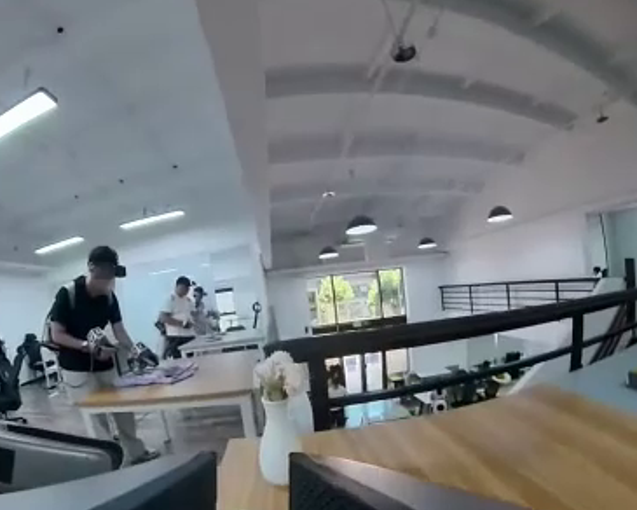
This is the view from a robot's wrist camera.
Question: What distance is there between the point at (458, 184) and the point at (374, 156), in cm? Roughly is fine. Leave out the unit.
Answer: 268

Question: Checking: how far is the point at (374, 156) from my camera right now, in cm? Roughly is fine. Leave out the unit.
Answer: 477

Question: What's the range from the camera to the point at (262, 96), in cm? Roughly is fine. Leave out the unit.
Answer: 126

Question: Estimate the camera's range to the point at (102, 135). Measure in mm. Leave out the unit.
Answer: 2735

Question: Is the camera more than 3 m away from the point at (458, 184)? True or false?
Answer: true

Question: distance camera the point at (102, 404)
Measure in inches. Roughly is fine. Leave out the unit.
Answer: 34

